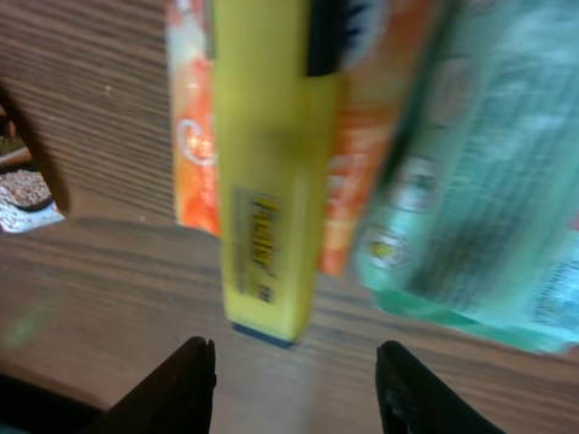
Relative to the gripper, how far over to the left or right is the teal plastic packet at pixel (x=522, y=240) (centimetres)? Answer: It comes to 5.0 centimetres to the right.
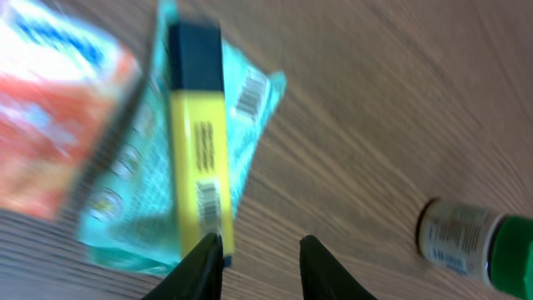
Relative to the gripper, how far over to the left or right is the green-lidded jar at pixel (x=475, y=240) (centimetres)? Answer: It comes to 18.0 centimetres to the right.
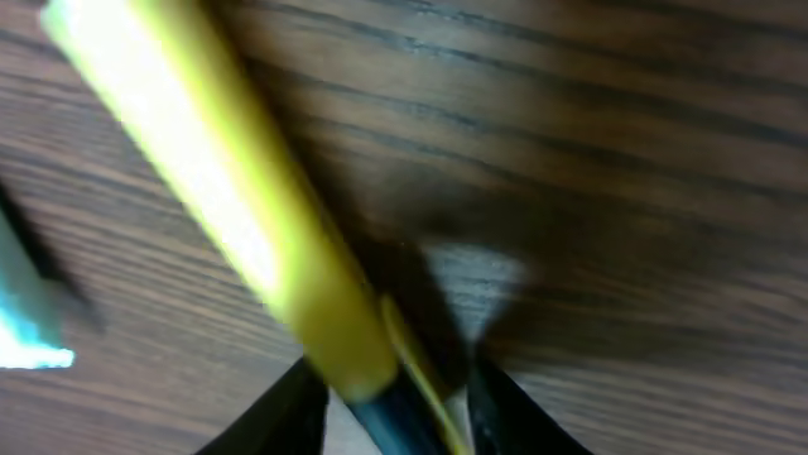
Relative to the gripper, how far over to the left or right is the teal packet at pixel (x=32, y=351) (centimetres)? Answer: It comes to 10.4 centimetres to the left.
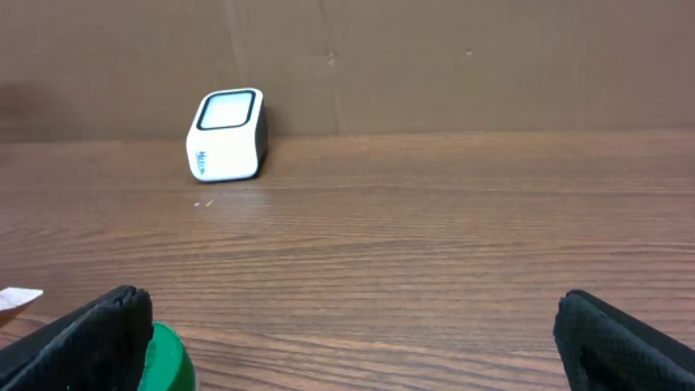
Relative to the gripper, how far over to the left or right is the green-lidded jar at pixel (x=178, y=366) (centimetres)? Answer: It comes to 8.7 centimetres to the left.
